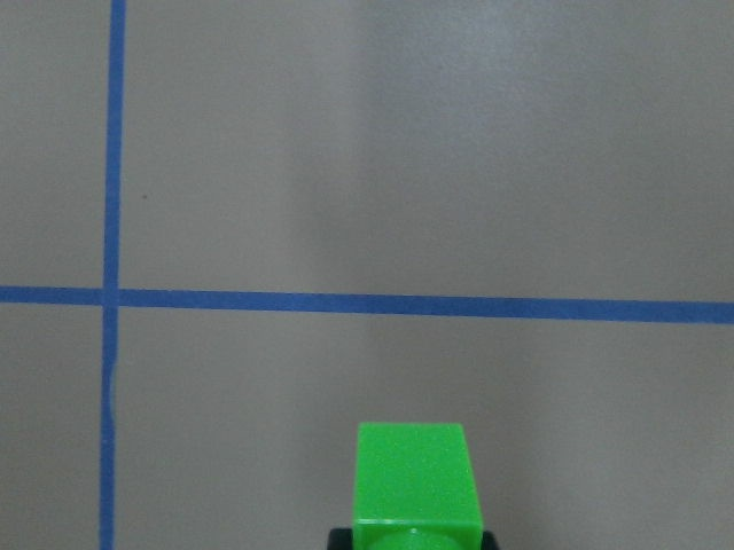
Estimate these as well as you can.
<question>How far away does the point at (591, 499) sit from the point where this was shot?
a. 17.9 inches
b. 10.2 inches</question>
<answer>b</answer>
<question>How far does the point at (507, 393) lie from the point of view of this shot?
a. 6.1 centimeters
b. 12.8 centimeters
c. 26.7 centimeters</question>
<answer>c</answer>
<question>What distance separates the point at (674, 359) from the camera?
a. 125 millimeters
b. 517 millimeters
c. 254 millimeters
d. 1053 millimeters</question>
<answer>c</answer>
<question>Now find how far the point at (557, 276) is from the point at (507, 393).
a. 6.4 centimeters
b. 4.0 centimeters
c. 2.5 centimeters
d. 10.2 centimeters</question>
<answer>a</answer>
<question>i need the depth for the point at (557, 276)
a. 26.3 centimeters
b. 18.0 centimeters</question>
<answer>a</answer>
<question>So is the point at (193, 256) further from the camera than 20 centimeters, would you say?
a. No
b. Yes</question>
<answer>b</answer>
